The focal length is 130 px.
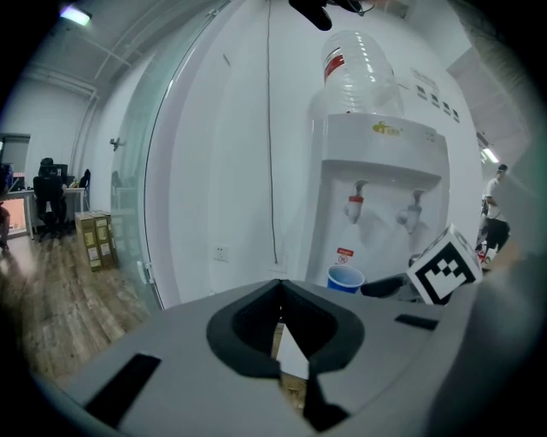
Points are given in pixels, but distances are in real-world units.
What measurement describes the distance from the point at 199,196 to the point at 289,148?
430 millimetres

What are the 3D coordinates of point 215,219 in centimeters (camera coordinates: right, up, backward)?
(-28.0, -1.1, -58.1)

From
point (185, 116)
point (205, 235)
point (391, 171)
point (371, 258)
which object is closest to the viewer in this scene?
point (391, 171)

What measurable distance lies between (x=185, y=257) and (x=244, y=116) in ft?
2.207

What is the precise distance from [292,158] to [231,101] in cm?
44.3

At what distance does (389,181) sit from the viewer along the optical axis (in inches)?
8.00

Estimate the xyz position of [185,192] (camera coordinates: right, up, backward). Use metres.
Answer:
(-0.346, 0.097, -0.436)

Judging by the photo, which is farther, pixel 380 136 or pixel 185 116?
pixel 185 116

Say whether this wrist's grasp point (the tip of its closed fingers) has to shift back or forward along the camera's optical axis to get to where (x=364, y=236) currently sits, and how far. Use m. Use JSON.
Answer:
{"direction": "forward", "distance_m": 0.126}

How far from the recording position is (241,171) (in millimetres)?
524

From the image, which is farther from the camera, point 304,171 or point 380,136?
point 304,171

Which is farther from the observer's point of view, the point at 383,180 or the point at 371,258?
the point at 371,258

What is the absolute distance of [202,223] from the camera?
56.0 cm

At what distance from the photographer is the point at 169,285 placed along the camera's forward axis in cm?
38.4

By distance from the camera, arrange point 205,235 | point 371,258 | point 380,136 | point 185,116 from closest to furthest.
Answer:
point 380,136 → point 371,258 → point 185,116 → point 205,235

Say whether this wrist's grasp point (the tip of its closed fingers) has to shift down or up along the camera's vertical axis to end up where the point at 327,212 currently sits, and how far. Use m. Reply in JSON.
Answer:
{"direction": "up", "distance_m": 0.063}

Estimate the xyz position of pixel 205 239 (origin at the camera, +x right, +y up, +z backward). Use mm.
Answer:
(-343, -109, -590)

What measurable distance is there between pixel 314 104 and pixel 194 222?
724mm

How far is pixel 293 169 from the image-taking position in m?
0.486

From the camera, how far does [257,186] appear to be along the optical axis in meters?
0.520

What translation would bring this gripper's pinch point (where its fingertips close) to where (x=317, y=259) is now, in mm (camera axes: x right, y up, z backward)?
(88, -42, -165)

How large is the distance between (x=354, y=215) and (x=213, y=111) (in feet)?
2.297

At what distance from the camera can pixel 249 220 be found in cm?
54.6

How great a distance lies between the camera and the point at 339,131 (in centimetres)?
20.6

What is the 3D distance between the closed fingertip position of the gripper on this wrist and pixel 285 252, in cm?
43.5

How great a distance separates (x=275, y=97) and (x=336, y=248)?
0.652 meters

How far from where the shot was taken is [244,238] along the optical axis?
1.845ft
